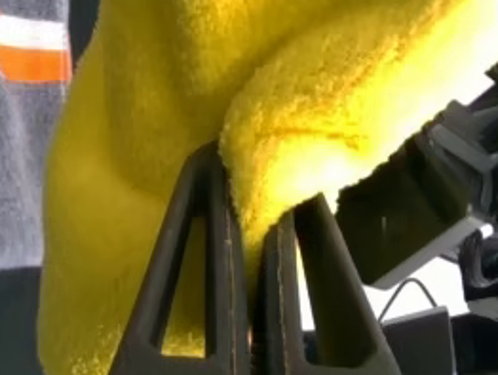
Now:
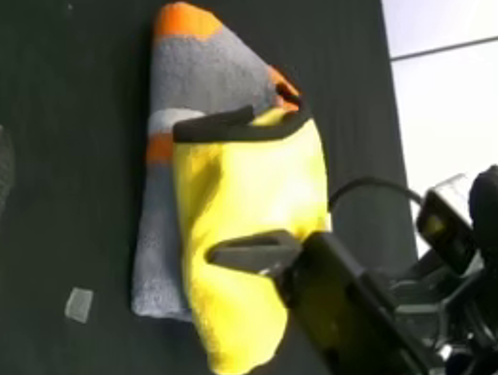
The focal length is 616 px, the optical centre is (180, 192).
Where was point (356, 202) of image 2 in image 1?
hidden
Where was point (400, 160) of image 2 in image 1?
out of view
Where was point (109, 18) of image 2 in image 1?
out of view
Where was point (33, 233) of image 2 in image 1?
out of view
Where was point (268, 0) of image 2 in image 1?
out of view
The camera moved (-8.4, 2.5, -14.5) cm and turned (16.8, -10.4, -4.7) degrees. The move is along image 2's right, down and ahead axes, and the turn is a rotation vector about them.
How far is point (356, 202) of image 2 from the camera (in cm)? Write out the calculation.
Match in image 1: hidden, so can't triangulate
Depth ≈ 69.9 cm
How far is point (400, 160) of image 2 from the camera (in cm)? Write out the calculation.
Match in image 1: out of view, so can't triangulate
Depth ≈ 86.0 cm
